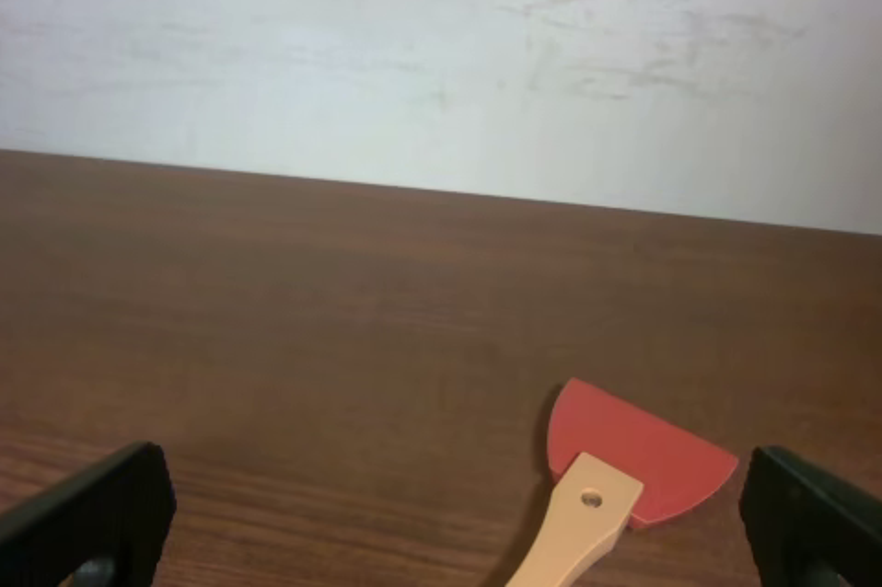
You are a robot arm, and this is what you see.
Operator: Panning which way, right or left, would be a mistake if you want the red scraper centred in the shot?
Robot: left
Operator: The red scraper should sit in the middle of the final image. Trimming is not allowed, only adding canvas: which side, right or left?
Robot: right
Operator: Which side should I shove the tan wooden handle from, right or left, so it slides out of the frame across the closer side edge?
Robot: left
